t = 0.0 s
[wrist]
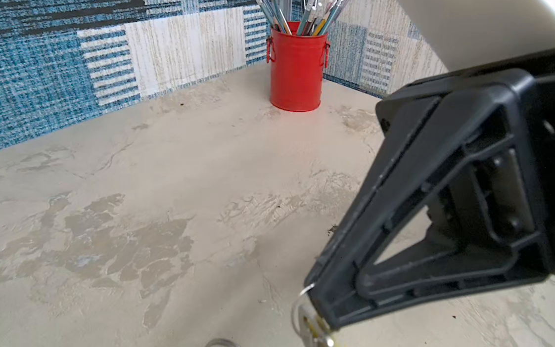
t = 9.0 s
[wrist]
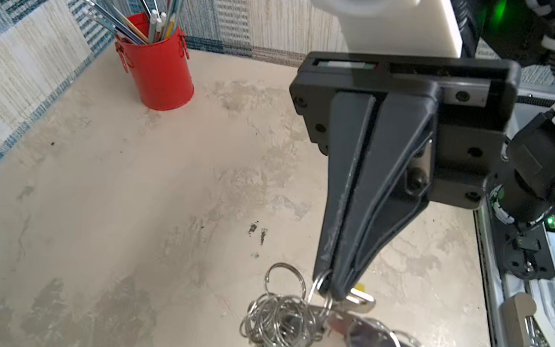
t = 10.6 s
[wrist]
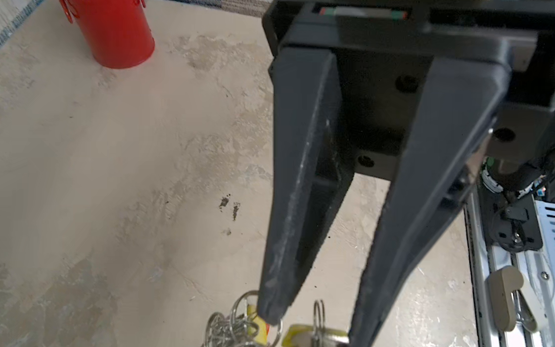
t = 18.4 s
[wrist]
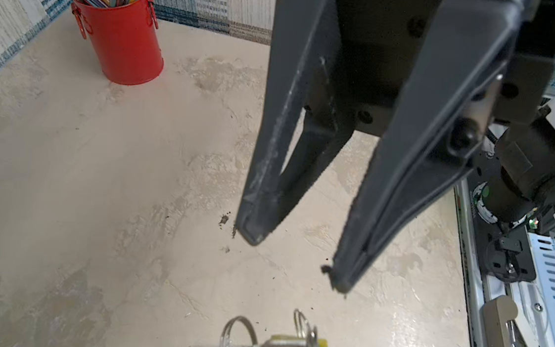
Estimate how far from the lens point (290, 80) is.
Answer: 10.9 centimeters
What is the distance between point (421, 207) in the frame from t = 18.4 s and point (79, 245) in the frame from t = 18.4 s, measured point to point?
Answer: 39.8 centimeters
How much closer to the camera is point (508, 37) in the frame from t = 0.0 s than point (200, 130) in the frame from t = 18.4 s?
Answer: 40.6 centimeters
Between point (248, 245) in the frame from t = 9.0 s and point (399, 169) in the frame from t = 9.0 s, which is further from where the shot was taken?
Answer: Point (248, 245) in the frame from t = 9.0 s
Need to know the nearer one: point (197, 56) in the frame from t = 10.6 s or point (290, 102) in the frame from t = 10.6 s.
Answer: Point (290, 102) in the frame from t = 10.6 s
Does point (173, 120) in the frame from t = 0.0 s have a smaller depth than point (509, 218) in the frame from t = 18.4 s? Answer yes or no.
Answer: No
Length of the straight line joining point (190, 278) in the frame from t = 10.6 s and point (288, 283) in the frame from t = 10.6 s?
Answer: 29.5 centimeters
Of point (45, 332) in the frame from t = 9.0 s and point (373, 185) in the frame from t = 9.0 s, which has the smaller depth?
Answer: Point (373, 185) in the frame from t = 9.0 s
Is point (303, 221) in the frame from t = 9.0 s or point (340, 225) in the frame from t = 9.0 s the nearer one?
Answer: Point (340, 225) in the frame from t = 9.0 s
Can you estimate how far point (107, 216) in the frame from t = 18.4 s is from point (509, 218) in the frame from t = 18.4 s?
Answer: 50.6 centimeters
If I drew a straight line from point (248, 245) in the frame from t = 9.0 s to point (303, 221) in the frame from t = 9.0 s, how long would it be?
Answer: 8.3 centimeters
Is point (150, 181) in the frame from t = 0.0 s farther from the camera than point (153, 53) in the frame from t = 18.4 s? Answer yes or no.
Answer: No
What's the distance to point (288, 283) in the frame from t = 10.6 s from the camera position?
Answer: 10.4 centimeters
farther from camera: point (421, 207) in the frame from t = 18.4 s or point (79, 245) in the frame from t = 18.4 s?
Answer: Point (79, 245) in the frame from t = 18.4 s
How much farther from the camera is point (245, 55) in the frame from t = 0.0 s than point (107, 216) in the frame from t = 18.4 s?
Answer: 34.2 centimeters
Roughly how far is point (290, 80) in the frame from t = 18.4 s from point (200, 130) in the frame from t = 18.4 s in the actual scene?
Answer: 41.7 centimeters
